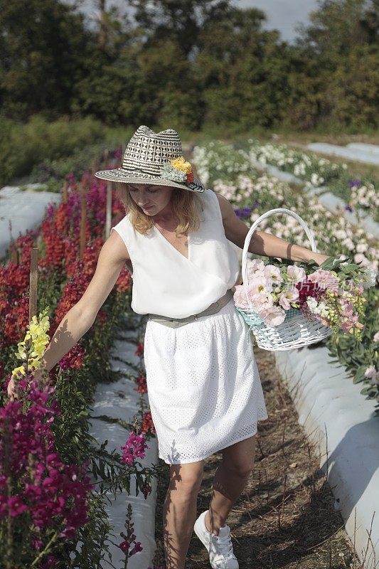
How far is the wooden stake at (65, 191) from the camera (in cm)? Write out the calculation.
Endpoints: (66, 180), (64, 202)
Actual size ≈ 18.9 cm
Size in the image = sqrt((66 - 64)^2 + (202 - 180)^2) = 22 px
Focal length ≈ 720 px
Distance = focal length * actual size / size in the image = 720 * 18.9 / 22 = 618.5 cm
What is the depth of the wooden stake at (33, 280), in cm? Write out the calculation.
Endpoints: (33, 247), (32, 319)
Actual size ≈ 23.5 cm
Size in the image = sqrt((33 - 32)^2 + (319 - 247)^2) = 72 px
Distance = focal length * actual size / size in the image = 720 * 23.5 / 72 = 235.0 cm
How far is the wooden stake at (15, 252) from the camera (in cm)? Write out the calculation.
Endpoints: (14, 241), (14, 263)
Actual size ≈ 12.3 cm
Size in the image = 263 - 241 = 22 px
Distance = focal length * actual size / size in the image = 720 * 12.3 / 22 = 402.5 cm
